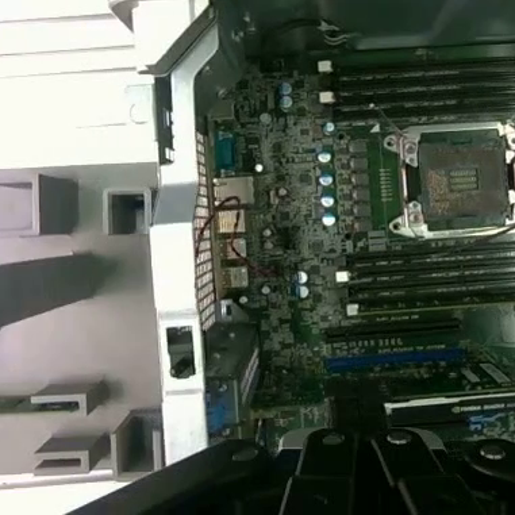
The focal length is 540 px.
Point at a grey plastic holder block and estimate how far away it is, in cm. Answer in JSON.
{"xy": [64, 454], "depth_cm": 33.8}
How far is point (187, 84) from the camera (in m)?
0.223
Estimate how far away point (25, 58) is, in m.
0.375
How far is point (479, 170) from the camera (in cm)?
35.9
